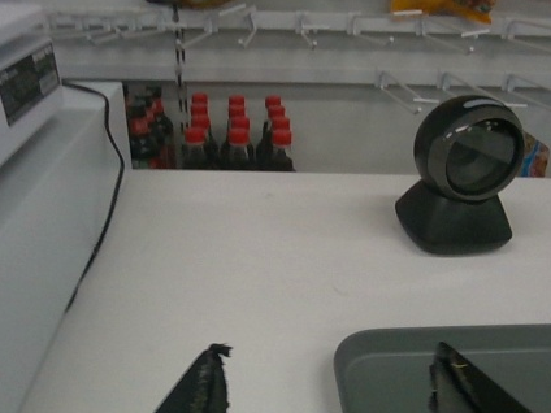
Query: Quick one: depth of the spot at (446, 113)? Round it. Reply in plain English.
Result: The range from the camera to the spot at (446, 113) is 45 cm.
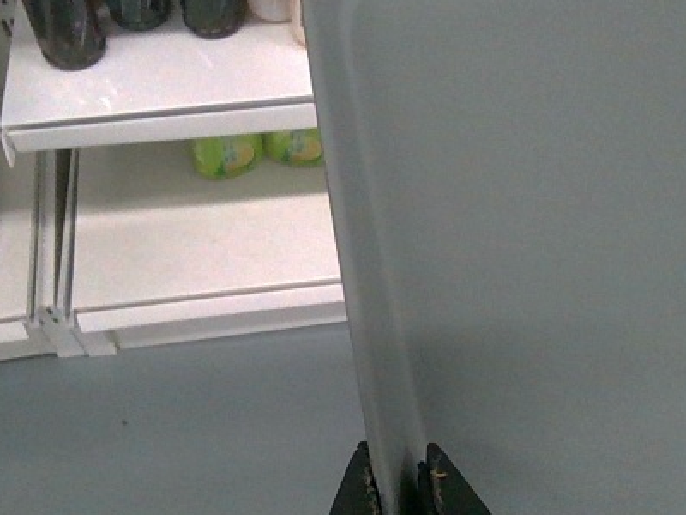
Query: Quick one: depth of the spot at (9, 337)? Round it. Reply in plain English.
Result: The range from the camera to the spot at (9, 337) is 85 cm.
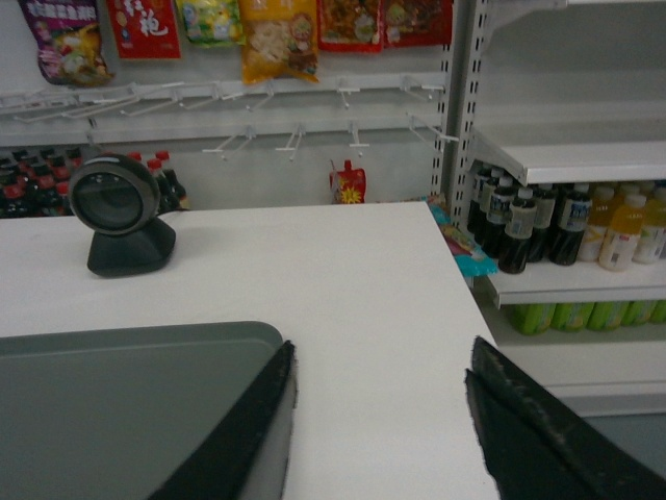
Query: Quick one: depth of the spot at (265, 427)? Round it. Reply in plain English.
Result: The range from the camera to the spot at (265, 427) is 7 cm.
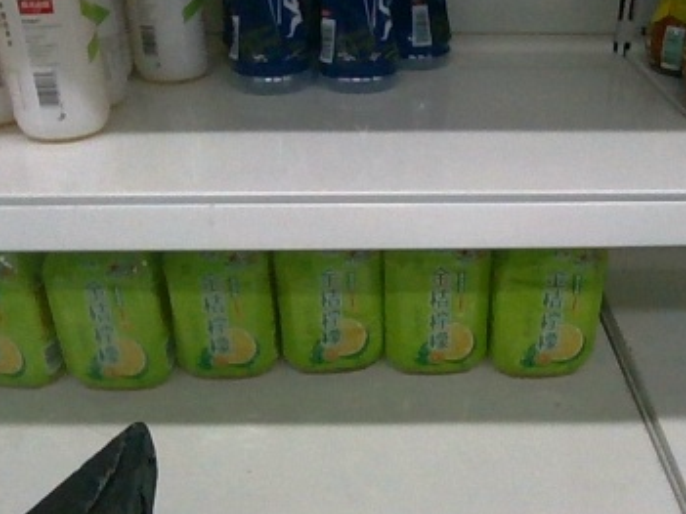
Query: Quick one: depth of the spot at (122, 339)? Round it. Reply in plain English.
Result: The range from the camera to the spot at (122, 339) is 70 cm.
